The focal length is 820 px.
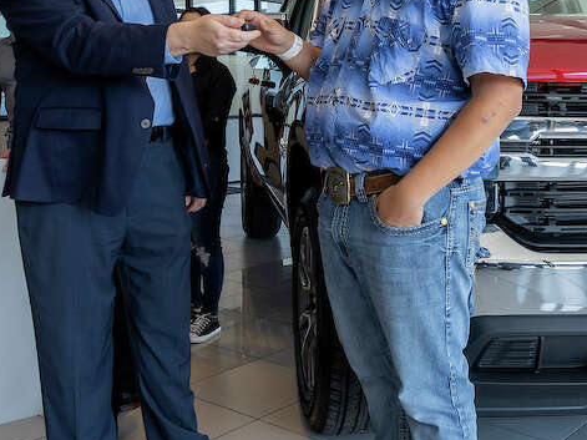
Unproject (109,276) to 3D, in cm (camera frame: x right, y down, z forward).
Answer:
(-45, 13, 208)

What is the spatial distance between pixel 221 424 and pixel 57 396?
2.43ft

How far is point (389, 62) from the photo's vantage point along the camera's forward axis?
1.47 meters

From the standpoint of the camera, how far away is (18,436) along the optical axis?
274 cm

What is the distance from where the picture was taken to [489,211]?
1.80 metres

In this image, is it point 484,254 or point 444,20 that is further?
point 484,254

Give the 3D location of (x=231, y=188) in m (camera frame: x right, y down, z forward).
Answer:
(-0.72, -0.39, 9.74)

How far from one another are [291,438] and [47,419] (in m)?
0.77

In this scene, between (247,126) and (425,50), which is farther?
(247,126)

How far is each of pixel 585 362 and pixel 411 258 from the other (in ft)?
1.97

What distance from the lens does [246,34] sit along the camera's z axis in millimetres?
1693

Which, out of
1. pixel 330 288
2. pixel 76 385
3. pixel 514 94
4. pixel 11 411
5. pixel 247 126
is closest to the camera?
pixel 514 94

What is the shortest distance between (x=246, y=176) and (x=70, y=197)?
3.38 m

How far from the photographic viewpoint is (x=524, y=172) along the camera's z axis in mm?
1761

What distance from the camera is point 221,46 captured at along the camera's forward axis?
1705mm

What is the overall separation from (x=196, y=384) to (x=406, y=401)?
1.64 meters

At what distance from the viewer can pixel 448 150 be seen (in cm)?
139

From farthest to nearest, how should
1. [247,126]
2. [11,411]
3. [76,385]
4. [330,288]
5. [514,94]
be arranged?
[247,126]
[11,411]
[76,385]
[330,288]
[514,94]

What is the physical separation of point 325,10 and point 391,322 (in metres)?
0.70

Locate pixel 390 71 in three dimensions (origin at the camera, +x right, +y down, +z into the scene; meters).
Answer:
(0.18, -0.27, 1.46)

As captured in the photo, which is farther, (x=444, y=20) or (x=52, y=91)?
(x=52, y=91)

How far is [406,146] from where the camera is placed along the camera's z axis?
1460 mm

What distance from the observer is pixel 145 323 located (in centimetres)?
217
